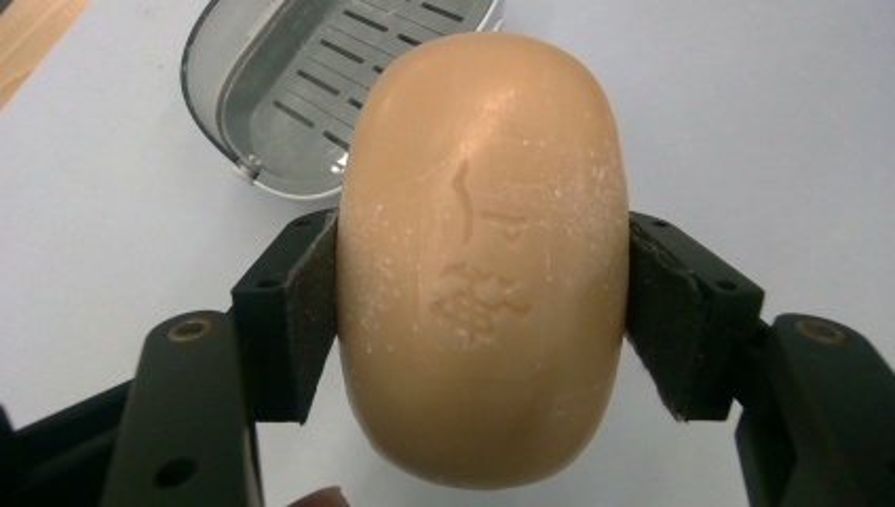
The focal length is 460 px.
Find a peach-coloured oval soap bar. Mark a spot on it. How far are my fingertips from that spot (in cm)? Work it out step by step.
Where the fingertips would meet: at (467, 233), depth ~ 10.8 cm
Peach-coloured oval soap bar: at (482, 256), depth ~ 7.3 cm
Forward = object depth - fingertip depth = 7.3 - 10.8 = -3.5 cm
Right of the fingertips ~ 0.1 cm
Down from the fingertips ~ 0.5 cm
Straight-line distance = sqrt(forward**2 + right**2 + down**2) = sqrt((-3.5)**2 + 0.1**2 + 0.5**2) = 3.5 cm
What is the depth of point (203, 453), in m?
0.050
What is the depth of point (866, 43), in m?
0.204
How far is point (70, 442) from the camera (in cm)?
6.5
